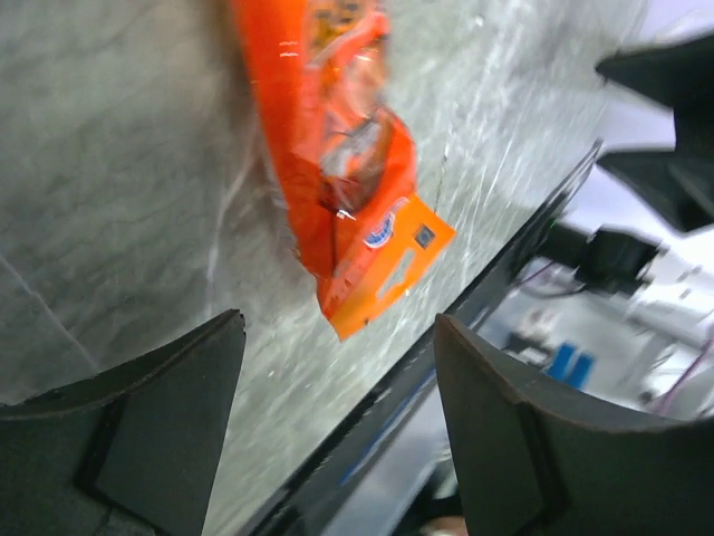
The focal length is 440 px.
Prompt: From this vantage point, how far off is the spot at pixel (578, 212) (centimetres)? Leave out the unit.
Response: 90.0

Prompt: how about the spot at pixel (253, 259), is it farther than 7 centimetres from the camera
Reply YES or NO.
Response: YES

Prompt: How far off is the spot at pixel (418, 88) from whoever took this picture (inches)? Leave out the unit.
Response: 8.2

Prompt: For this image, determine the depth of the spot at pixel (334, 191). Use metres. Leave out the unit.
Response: 0.139

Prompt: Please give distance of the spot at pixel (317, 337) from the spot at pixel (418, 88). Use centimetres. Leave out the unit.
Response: 13.6

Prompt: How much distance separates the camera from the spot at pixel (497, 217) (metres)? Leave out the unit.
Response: 0.429

